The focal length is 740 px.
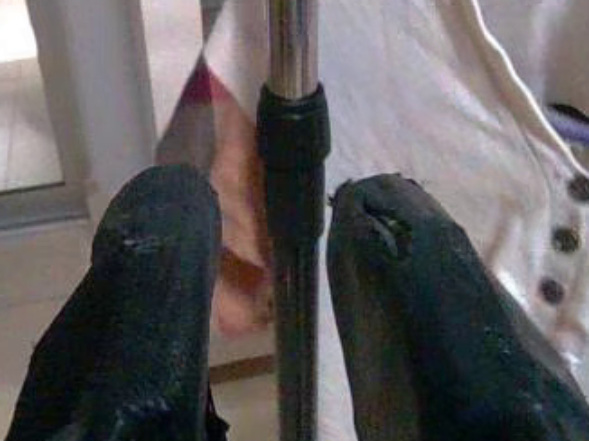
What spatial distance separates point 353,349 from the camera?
0.281 feet

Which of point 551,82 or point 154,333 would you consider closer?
point 154,333

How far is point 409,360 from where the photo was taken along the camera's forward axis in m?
0.069

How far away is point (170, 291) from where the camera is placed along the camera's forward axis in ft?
0.233

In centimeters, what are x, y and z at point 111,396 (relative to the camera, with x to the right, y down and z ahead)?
(-1.5, 1.5, 6.2)

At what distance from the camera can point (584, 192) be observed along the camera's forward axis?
0.956 ft

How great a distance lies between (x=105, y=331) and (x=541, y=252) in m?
0.257

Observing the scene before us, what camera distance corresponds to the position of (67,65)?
1.048 metres

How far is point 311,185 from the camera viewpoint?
30.7 centimetres

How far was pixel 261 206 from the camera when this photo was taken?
13.64 inches

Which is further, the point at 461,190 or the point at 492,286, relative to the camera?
the point at 461,190

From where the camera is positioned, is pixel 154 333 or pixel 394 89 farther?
pixel 394 89

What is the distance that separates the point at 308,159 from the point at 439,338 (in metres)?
0.230

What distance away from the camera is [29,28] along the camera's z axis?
3.575 ft

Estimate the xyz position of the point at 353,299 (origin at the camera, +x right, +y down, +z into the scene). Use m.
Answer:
(0.006, 0.009, 0.085)

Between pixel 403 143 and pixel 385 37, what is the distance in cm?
4.8

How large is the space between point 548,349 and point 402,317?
0.013 m

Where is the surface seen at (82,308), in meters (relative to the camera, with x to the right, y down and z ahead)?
(-0.021, 0.009, 0.071)

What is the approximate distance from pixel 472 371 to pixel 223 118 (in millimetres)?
284

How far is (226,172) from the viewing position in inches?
13.65

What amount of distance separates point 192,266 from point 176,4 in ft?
2.147
